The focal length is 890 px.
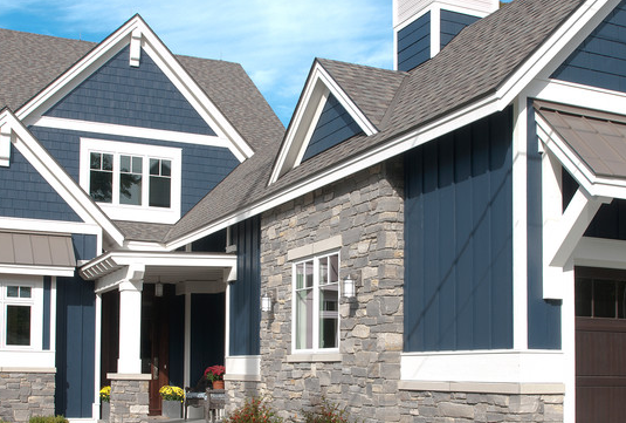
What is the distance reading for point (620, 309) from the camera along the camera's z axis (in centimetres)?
1006

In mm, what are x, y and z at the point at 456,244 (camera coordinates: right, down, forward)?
(1613, 372, 10043)

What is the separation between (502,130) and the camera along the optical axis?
9.62 meters

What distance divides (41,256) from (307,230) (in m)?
5.63

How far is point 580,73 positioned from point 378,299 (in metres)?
3.55

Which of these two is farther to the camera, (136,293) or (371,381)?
(136,293)

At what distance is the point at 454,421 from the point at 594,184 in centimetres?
299

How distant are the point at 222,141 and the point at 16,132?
5.45m

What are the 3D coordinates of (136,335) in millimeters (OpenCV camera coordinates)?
(-3137, 2201, 15637)

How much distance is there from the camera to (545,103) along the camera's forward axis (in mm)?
9599

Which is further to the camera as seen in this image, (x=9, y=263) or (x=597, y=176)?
(x=9, y=263)

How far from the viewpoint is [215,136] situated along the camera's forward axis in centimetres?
2068

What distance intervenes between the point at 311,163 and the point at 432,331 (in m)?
4.17

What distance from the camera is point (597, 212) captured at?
32.2 feet

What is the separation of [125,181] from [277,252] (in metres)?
6.84

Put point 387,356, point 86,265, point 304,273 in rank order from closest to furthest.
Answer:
point 387,356, point 304,273, point 86,265

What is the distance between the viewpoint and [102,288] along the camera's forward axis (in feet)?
54.2

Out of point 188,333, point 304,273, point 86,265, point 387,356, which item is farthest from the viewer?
point 188,333

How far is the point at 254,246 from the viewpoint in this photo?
15.3 meters

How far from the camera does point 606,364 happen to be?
32.0 feet

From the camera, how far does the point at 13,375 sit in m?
15.6

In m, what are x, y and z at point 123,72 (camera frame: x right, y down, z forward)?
(-4.24, -3.10, 20.07)

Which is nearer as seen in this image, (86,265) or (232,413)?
(232,413)
